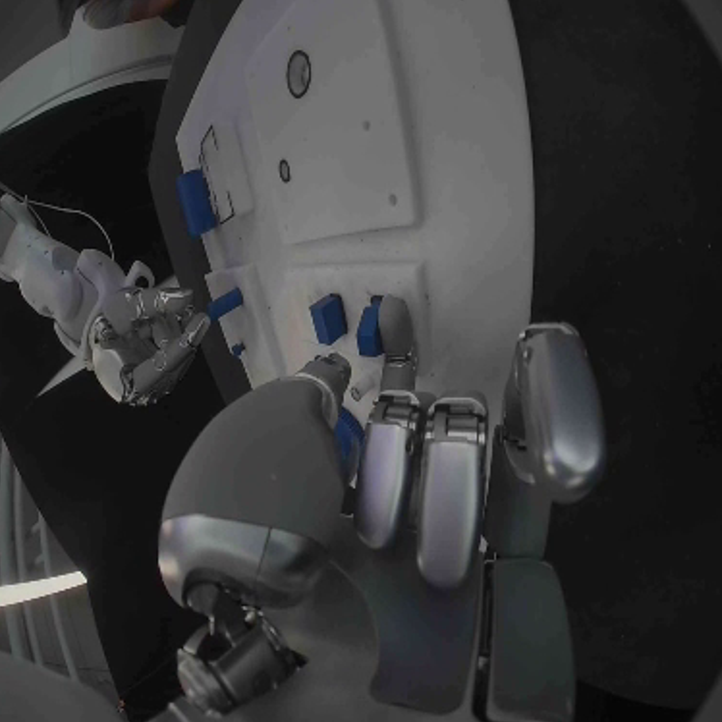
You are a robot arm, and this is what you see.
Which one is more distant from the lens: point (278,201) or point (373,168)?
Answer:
Point (278,201).
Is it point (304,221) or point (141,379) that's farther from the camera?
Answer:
Point (141,379).
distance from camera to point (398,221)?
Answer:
4.6 in.
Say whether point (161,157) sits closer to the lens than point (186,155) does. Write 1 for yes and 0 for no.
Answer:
0
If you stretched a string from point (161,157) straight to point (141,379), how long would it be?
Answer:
16.0 in.
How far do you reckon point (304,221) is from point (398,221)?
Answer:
2.8 in.
